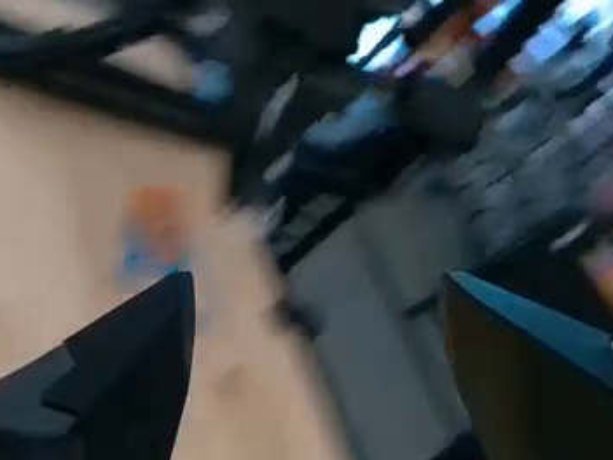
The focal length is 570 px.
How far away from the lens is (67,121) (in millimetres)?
449

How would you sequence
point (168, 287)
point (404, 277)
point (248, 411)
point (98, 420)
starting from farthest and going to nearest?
point (404, 277) > point (248, 411) > point (168, 287) > point (98, 420)

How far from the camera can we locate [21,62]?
0.426m

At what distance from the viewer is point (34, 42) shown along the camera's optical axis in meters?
0.425

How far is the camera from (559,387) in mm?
75

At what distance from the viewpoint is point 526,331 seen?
82mm

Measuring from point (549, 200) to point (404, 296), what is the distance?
1.060 metres

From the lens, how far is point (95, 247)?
15.29 inches

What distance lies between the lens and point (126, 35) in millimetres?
445

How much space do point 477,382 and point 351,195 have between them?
2.134ft

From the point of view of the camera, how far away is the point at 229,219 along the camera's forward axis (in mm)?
518

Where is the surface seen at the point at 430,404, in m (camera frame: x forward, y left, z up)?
(2.058, -0.433, -0.616)

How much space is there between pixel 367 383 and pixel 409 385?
23.1 centimetres

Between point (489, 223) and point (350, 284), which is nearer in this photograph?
point (350, 284)

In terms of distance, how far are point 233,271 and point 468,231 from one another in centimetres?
304.3

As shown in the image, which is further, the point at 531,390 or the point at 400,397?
the point at 400,397

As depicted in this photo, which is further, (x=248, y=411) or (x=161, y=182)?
(x=161, y=182)

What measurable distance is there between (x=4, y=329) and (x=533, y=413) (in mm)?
304

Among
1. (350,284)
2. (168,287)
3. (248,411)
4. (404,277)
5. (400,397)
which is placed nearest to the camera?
(168,287)

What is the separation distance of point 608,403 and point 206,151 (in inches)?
20.71

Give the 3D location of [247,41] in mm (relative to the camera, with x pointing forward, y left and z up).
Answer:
(249, 27, 85)

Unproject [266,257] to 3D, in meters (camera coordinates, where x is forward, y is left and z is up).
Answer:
(0.519, 0.038, -0.025)

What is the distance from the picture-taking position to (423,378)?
213.9 centimetres
